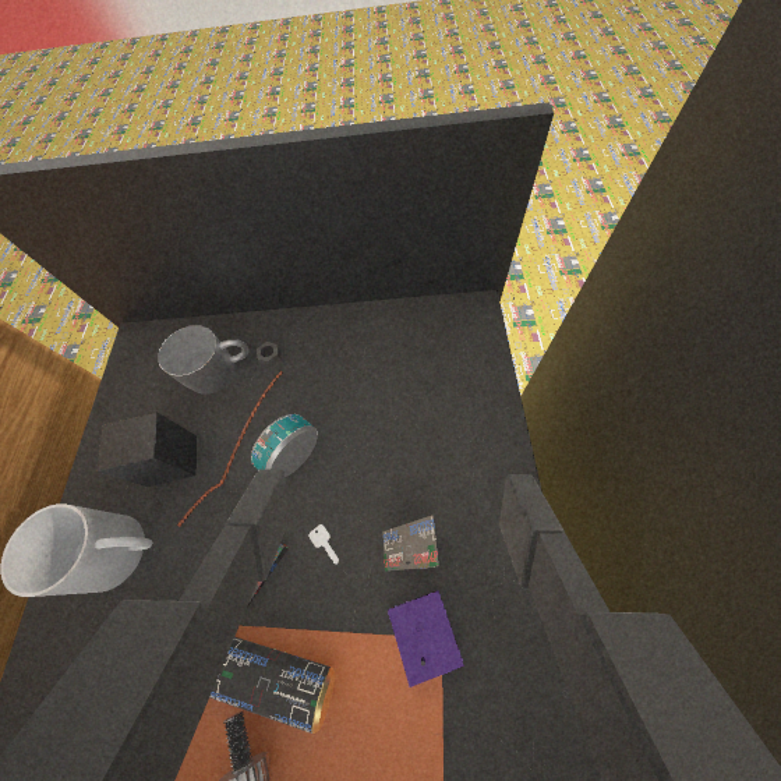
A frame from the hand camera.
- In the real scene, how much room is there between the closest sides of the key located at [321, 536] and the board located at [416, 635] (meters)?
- 0.078 m
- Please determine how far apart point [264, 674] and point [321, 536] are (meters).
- 0.144 m
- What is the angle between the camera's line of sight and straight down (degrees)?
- 26°
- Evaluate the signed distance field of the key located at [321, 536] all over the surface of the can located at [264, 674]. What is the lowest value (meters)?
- 0.096 m
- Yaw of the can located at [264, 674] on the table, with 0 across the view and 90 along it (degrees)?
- 13°
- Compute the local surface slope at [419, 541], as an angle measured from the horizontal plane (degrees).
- 64°
